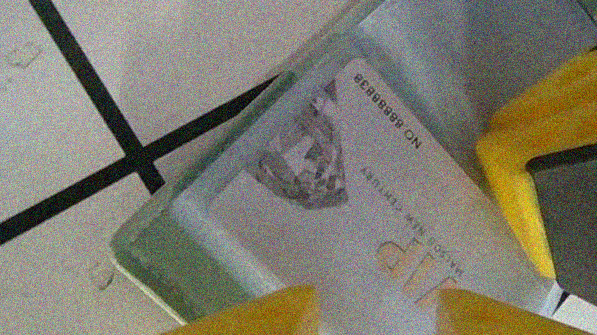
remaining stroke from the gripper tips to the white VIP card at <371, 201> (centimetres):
3.7
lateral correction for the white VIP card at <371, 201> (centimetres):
left 0.1
